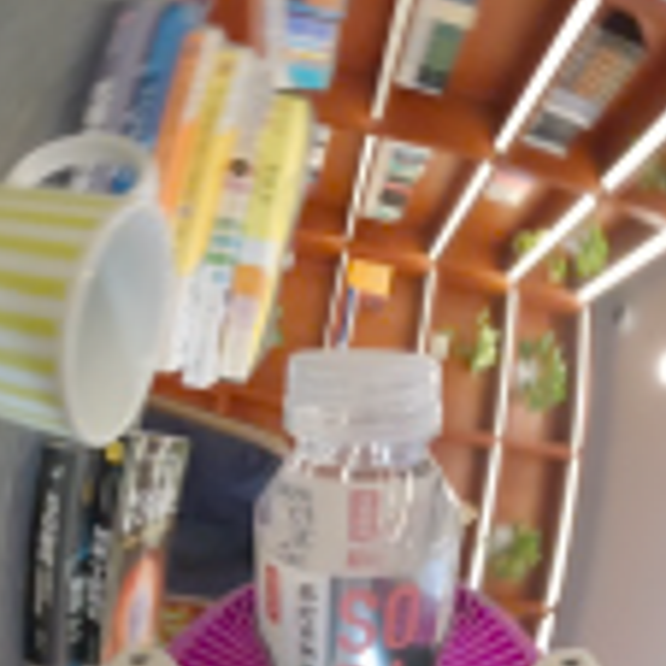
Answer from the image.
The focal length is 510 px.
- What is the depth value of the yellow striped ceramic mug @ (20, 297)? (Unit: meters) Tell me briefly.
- The yellow striped ceramic mug @ (20, 297) sits 0.12m from the camera.
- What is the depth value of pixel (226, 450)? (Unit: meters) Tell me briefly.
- Pixel (226, 450) sits 0.95m from the camera.
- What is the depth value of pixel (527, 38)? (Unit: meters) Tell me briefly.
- Pixel (527, 38) sits 1.38m from the camera.
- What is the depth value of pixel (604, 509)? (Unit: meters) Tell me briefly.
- Pixel (604, 509) sits 2.16m from the camera.
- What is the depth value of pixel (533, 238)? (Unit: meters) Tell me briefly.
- Pixel (533, 238) sits 2.15m from the camera.
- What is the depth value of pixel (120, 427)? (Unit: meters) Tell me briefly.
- Pixel (120, 427) sits 0.17m from the camera.
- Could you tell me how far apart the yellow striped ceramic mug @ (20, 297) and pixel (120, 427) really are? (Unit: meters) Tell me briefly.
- Between the yellow striped ceramic mug @ (20, 297) and pixel (120, 427), the distance is 0.07m.
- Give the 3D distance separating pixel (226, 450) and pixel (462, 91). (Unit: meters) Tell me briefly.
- The 3D distance between pixel (226, 450) and pixel (462, 91) comes to 1.51m.
